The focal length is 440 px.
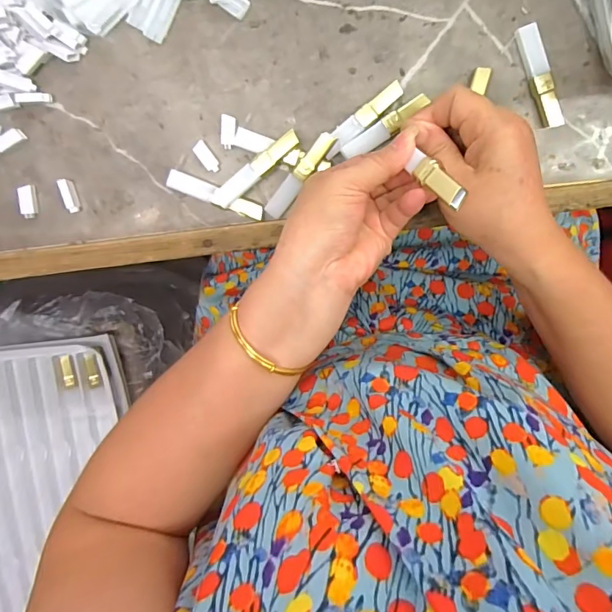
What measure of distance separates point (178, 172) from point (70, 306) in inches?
13.22

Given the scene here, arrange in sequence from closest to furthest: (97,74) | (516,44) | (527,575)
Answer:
(527,575) < (516,44) < (97,74)

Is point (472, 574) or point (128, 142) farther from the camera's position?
point (128, 142)

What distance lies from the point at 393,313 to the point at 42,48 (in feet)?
1.085

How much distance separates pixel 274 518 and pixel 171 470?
0.302 ft

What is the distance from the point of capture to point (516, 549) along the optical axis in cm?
17.3

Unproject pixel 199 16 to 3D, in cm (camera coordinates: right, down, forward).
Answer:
(-7.8, -21.5, 30.6)

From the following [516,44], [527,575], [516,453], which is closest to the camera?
[527,575]

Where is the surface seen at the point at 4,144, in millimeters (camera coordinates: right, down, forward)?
(-229, -127, 340)

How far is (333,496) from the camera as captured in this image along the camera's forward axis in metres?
0.219

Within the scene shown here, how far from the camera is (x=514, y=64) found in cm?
30.0

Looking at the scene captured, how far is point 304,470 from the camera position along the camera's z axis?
0.229 metres

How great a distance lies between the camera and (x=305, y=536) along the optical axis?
19.8 cm

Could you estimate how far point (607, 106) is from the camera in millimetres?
303

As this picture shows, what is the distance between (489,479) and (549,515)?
2.8cm

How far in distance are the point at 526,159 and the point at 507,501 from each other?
6.89 inches

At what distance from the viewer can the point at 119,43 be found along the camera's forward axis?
1.034 feet

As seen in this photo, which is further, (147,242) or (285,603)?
(147,242)

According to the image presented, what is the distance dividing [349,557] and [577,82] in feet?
1.128

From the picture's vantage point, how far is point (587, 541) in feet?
0.594

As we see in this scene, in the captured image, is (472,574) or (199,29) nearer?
(472,574)

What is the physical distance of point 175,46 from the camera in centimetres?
31.4

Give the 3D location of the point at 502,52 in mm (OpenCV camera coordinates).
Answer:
(146, -189, 297)
